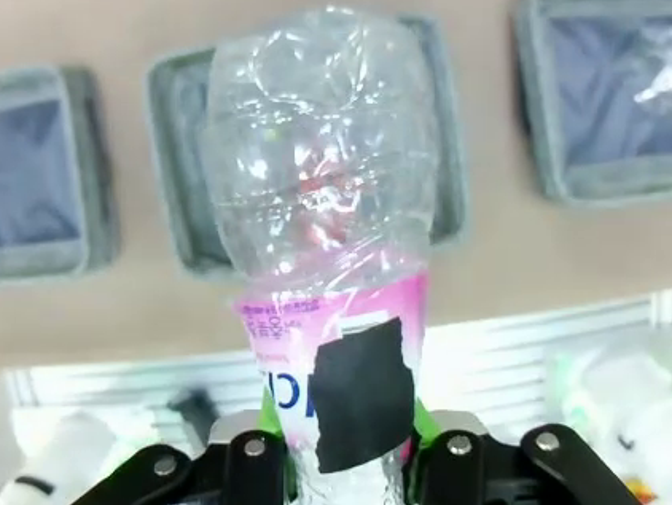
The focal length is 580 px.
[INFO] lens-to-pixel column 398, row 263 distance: 9.9 cm
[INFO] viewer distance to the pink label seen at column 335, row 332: 9.8 cm
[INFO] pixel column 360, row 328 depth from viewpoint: 9.9 cm
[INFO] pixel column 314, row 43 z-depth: 9.8 cm
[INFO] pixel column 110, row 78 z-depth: 58.4 cm
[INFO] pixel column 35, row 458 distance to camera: 70.9 cm
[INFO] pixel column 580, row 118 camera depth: 57.9 cm
